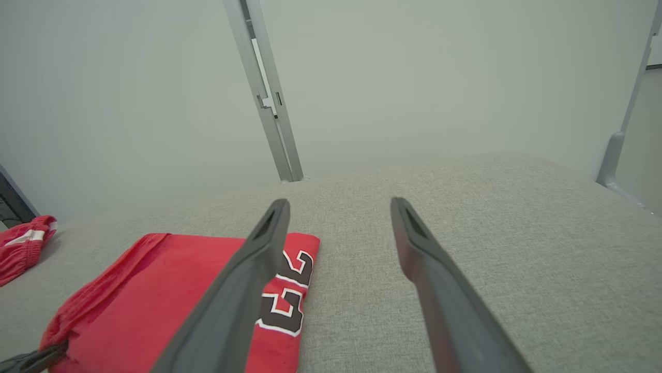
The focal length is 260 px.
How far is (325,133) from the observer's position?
2.417ft

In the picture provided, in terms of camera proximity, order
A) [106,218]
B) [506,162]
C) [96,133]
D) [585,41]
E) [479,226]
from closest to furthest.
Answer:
[479,226] → [506,162] → [106,218] → [585,41] → [96,133]

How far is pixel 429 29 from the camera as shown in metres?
0.607

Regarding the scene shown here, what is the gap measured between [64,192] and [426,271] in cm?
125.0

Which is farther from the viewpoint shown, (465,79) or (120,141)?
(120,141)

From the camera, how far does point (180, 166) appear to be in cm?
80.2

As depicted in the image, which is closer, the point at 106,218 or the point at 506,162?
the point at 506,162

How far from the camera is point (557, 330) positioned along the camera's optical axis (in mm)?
181

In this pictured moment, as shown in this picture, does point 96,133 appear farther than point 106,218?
Yes

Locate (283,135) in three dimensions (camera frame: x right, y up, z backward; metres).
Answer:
(-0.137, 0.146, -0.744)

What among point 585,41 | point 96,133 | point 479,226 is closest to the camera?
point 479,226

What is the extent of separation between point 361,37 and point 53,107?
921mm

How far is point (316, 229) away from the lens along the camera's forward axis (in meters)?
0.326

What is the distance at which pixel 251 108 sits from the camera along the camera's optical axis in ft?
2.328

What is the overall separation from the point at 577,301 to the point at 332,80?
62.9cm

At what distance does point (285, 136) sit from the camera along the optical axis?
745mm

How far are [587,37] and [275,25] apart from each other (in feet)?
2.544

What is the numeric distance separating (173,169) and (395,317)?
831 mm

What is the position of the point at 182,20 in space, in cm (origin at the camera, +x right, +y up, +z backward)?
(-36.6, 40.7, -61.3)

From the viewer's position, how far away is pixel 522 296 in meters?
0.208

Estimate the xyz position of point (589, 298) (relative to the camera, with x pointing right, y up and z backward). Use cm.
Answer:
(20.9, -9.1, -19.6)

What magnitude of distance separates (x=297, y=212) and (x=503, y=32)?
66.5cm

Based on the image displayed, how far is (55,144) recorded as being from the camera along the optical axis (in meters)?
0.777
